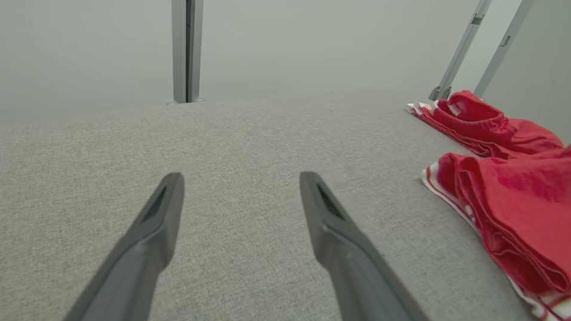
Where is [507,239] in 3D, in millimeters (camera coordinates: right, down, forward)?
(165, 58, 240)

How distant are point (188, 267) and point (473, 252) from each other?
0.220 metres

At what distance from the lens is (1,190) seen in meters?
0.193

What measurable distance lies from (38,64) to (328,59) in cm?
67.4

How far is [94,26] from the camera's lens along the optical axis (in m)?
0.466

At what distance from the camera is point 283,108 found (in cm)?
40.7

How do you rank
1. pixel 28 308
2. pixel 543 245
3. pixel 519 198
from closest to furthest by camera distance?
pixel 28 308 < pixel 543 245 < pixel 519 198

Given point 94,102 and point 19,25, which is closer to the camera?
point 19,25

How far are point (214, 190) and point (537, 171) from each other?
279mm

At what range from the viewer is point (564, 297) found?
0.692 ft

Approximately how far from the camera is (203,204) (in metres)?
0.220

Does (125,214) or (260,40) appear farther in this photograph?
(260,40)

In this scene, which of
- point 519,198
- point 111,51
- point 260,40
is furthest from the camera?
point 260,40

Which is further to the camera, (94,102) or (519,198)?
(94,102)

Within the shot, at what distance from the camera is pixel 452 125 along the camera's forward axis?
42.4 centimetres

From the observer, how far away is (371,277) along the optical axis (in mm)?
70

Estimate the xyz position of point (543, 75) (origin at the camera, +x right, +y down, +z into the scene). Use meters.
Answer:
(0.766, -0.252, 0.924)

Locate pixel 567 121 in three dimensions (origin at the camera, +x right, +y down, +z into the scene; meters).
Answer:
(0.769, -0.107, 0.862)

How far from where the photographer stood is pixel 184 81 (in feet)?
2.075

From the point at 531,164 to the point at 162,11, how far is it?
0.586 m

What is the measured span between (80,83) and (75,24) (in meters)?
0.110

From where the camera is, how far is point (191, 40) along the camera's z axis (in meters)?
0.595

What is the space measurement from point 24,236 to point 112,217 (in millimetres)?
54
